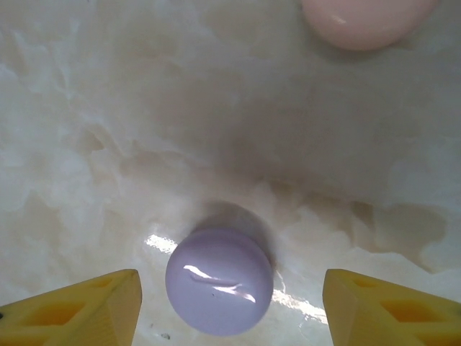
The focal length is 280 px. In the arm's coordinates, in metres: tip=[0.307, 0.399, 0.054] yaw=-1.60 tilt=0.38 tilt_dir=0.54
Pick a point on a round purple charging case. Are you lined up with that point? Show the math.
Round purple charging case: pixel (220, 281)
Spot straight below the gripper: (245, 251)
Error right in the image ~ -0.011 m
Error up in the image ~ -0.013 m
Image right, in the arm's axes = (cos(yaw), sin(yaw)) = (cos(-1.60), sin(-1.60)) = (-0.029, -1.000)
Image up, in the arm's axes = (-sin(yaw), cos(yaw)) = (1.000, -0.029)
Move = error right * image right + error up * image up = -0.011 * (-0.029, -1.000) + (-0.013) * (1.000, -0.029) = (-0.013, 0.011) m
Target = tip + move = (0.307, 0.399) + (-0.013, 0.011) = (0.294, 0.410) m
Distance to move = sqrt((-0.013)**2 + 0.011**2) = 0.017 m
Lined up (within 0.02 m)? 0.017 < 0.02, so yes
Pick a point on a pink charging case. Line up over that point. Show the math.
Pink charging case: pixel (367, 21)
Spot straight below the gripper: (245, 251)
Error right in the image ~ 0.043 m
Error up in the image ~ 0.086 m
Image right, in the arm's axes = (cos(yaw), sin(yaw)) = (cos(-1.60), sin(-1.60)) = (-0.029, -1.000)
Image up, in the arm's axes = (-sin(yaw), cos(yaw)) = (1.000, -0.029)
Move = error right * image right + error up * image up = 0.043 * (-0.029, -1.000) + 0.086 * (1.000, -0.029) = (0.085, -0.045) m
Target = tip + move = (0.307, 0.399) + (0.085, -0.045) = (0.392, 0.354) m
Distance to move = sqrt(0.085**2 + (-0.045)**2) = 0.096 m
Lined up to begin with (within 0.02 m)? 0.096 >= 0.02, so no
